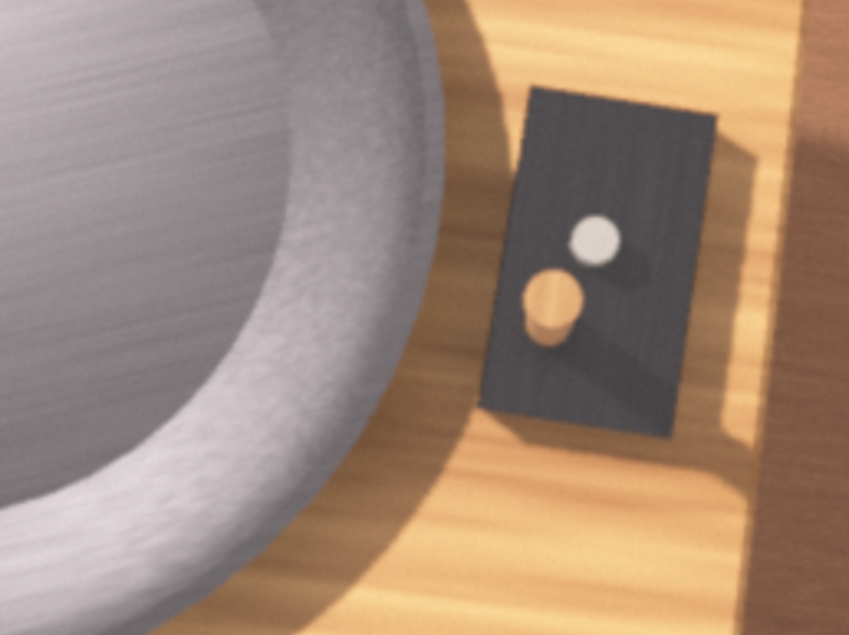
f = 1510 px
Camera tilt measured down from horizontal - 85°
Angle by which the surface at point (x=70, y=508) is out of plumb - 68°
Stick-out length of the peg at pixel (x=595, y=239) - 1 centimetre
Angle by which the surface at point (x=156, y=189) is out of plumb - 90°
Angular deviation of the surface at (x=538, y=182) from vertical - 90°
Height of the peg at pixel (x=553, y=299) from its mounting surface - 6 centimetres
